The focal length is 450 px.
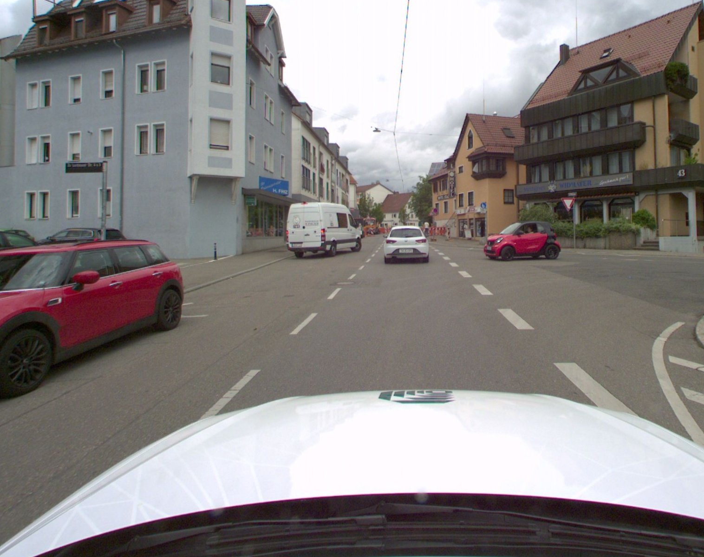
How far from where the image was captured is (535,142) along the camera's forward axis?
101 feet

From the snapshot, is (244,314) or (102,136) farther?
(102,136)

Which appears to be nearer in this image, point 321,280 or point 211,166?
point 321,280

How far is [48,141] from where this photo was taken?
1032 inches

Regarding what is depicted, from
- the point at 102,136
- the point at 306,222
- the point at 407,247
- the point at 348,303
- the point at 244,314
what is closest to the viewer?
the point at 244,314

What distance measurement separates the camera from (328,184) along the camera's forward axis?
57330 mm

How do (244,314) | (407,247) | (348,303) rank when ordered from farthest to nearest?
(407,247) > (348,303) > (244,314)

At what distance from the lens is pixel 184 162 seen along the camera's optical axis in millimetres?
21583

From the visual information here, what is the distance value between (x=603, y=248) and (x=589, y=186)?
5.84 meters

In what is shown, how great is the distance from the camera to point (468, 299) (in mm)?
8849

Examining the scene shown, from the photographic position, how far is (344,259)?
20421 mm

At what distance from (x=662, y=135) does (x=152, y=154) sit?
90.2 feet

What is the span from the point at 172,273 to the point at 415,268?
8784 mm

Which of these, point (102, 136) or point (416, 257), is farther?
point (102, 136)

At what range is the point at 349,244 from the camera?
24.1 m

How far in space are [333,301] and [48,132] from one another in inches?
976

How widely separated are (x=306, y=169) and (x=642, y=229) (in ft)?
104

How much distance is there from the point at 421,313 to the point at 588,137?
2488 centimetres

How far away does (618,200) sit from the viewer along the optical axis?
1131 inches

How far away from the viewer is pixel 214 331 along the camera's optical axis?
7216 millimetres

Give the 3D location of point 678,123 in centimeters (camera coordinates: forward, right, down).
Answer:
(2240, 1838, -844)

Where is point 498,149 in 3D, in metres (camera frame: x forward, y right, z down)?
(37.07, 12.85, -11.08)

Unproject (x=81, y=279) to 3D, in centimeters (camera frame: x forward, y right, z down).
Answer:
(572, -309, -2)
